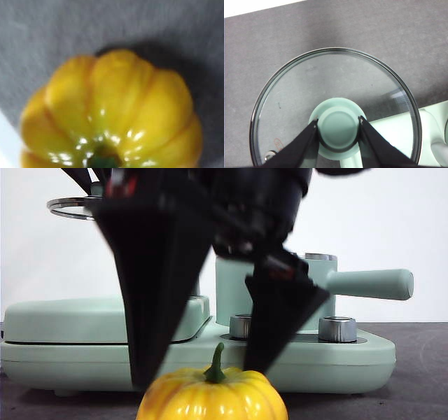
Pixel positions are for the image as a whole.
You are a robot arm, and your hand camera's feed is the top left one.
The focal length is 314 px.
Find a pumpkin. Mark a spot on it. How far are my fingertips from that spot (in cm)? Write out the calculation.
Where the fingertips would meet: pixel (111, 144), depth ~ 12.3 cm
Pumpkin: pixel (114, 143), depth ~ 11.7 cm
Ahead = object depth - fingertip depth = 11.7 - 12.3 = -0.6 cm
Right of the fingertips ~ 0.1 cm
Down from the fingertips ~ -0.2 cm
Straight-line distance = sqrt(ahead**2 + right**2 + down**2) = sqrt((-0.6)**2 + 0.1**2 + (-0.2)**2) = 0.6 cm
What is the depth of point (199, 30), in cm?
15.5
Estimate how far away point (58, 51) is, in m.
0.172
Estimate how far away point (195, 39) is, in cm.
15.6
